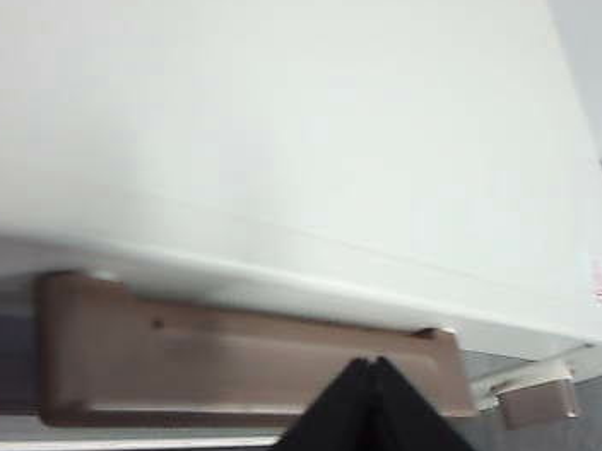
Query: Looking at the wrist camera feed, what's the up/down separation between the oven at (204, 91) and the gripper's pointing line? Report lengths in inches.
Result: 1.4 up
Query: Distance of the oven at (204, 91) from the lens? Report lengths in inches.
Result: 7.4
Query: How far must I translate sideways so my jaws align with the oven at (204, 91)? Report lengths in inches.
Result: 1.6 left
